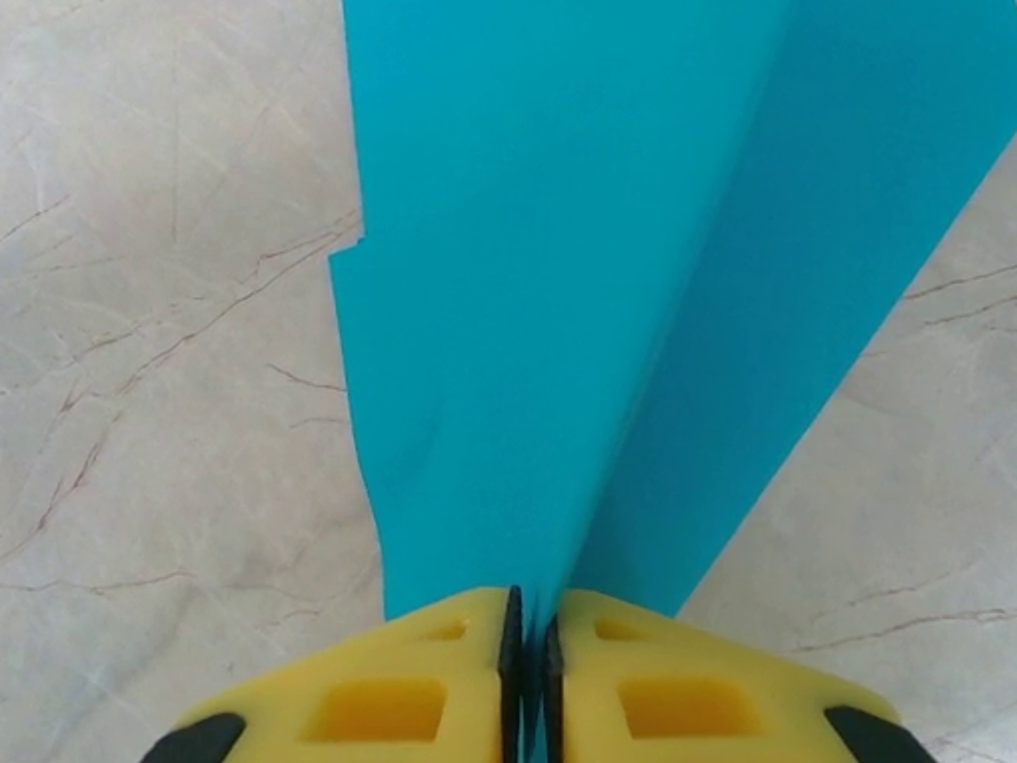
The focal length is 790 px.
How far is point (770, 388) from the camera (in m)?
0.11
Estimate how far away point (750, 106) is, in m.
0.11
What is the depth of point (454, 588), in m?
0.11
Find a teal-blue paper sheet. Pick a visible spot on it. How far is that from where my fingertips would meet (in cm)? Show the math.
Where the fingertips would meet: at (530, 630), depth ≈ 9.3 cm
Teal-blue paper sheet: at (684, 102), depth ≈ 11.4 cm
Forward = object depth - fingertip depth = 11.4 - 9.3 = 2.1 cm
Right of the fingertips ≈ 2.2 cm
Down from the fingertips ≈ -6.9 cm
Straight-line distance = sqrt(forward^2 + right^2 + down^2) = sqrt(2.1^2 + 2.2^2 + (-6.9)^2) = 7.5 cm
